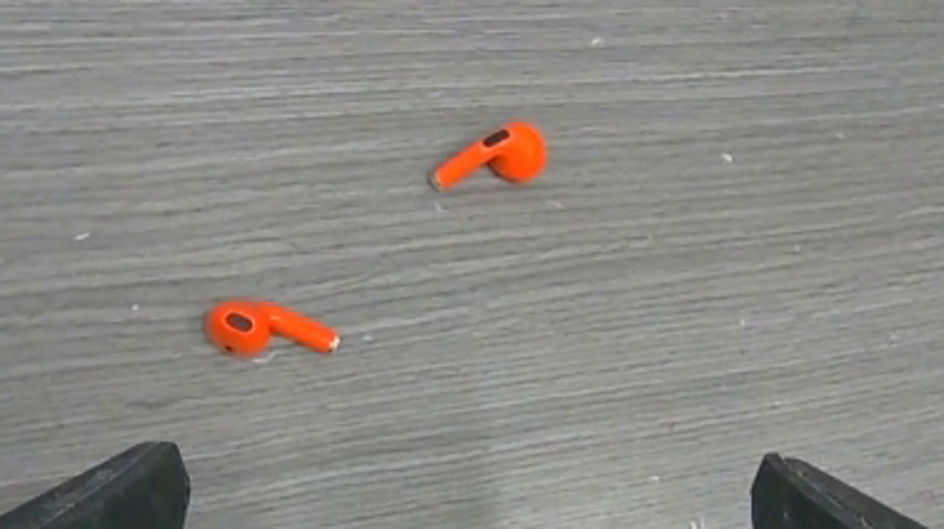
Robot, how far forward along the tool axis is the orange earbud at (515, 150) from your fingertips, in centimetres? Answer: Still 13.3 cm.
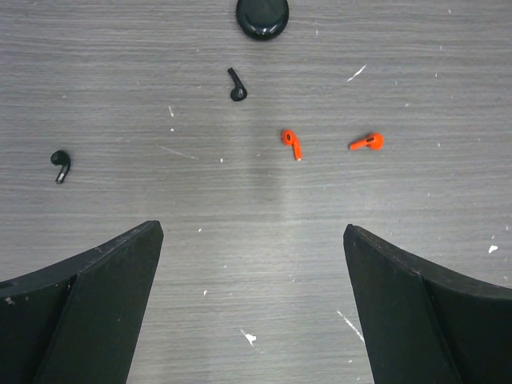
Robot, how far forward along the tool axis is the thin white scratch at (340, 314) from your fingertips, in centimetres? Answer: Still 3.1 cm.
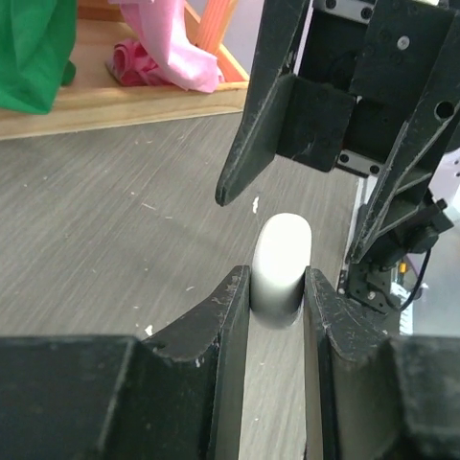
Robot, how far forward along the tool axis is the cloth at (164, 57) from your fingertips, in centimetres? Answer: Still 32.6 cm.
